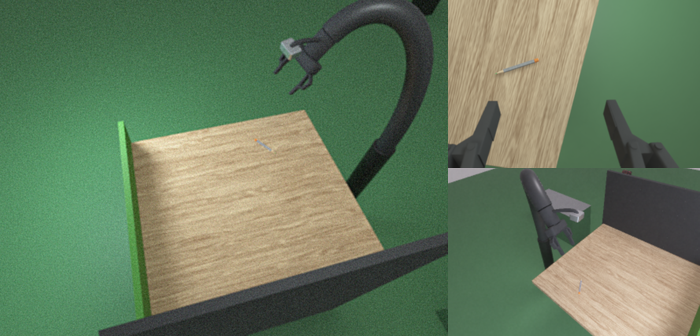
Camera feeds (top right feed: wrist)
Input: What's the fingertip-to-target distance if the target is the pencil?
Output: 28.9 centimetres.
